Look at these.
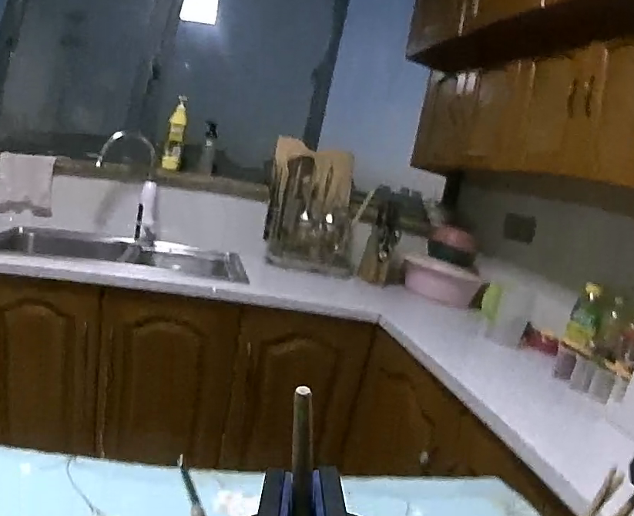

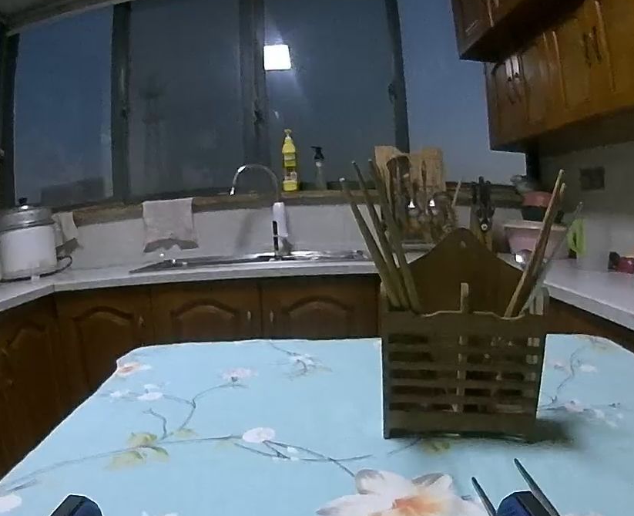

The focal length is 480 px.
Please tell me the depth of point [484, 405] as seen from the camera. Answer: Point [484, 405] appears at a camera distance of 1.3ft.
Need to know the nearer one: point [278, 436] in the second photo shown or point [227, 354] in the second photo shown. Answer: Between point [227, 354] in the second photo shown and point [278, 436] in the second photo shown, the nearer to the camera turns out to be point [278, 436] in the second photo shown.
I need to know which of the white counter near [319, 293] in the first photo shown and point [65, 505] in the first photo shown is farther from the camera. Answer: Of the white counter near [319, 293] in the first photo shown and point [65, 505] in the first photo shown, the more distant from the viewpoint is the white counter near [319, 293] in the first photo shown.
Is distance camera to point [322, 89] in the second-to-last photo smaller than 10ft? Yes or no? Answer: Yes
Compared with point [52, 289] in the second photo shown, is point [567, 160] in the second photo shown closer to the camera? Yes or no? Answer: No
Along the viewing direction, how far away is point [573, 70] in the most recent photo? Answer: The z-distance from the camera to point [573, 70] in the most recent photo is 4.1ft.
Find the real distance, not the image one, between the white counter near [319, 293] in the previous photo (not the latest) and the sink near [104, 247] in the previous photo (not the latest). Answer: The estimated distance from the sink near [104, 247] in the previous photo (not the latest) to the white counter near [319, 293] in the previous photo (not the latest) is 2.3ft.
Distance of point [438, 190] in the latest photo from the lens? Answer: Point [438, 190] in the latest photo has a depth from the camera of 6.0ft.
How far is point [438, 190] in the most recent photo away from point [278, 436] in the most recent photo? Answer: distance from point [438, 190] in the most recent photo to point [278, 436] in the most recent photo is roughly 5.1ft
